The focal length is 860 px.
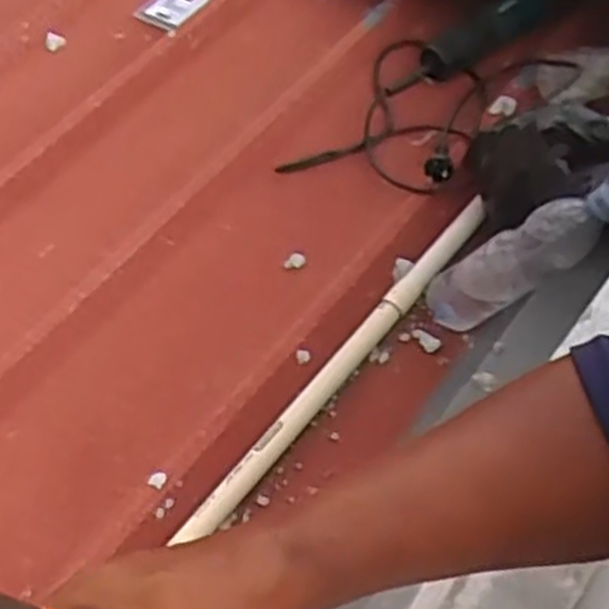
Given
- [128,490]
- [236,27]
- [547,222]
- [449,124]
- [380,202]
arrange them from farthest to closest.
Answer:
[236,27] > [449,124] > [380,202] > [128,490] > [547,222]

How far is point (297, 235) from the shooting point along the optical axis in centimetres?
106.3

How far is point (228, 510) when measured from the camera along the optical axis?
86.3cm

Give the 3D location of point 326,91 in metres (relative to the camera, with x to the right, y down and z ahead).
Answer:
(0.031, -0.303, 1.202)

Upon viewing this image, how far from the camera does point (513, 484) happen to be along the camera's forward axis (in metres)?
0.37

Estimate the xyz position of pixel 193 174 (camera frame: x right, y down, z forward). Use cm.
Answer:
(-14.8, -17.4, 113.9)

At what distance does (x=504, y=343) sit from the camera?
85.9cm

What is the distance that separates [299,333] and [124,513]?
0.27 m

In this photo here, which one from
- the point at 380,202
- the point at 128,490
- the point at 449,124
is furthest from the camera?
the point at 449,124

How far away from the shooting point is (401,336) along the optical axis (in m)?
0.97

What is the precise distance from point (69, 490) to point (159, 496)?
0.13m

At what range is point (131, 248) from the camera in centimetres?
106.7

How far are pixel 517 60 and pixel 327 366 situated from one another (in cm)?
50.7

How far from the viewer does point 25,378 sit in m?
0.99

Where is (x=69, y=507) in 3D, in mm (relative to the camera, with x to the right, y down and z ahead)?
(-251, 216, 924)

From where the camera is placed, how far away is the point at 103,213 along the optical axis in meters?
1.11

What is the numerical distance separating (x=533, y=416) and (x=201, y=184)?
806 millimetres

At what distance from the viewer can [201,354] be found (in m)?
1.01

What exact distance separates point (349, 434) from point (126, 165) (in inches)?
20.76

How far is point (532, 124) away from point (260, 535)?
0.65 m

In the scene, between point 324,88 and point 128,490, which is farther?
point 324,88

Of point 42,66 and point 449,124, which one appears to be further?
point 42,66
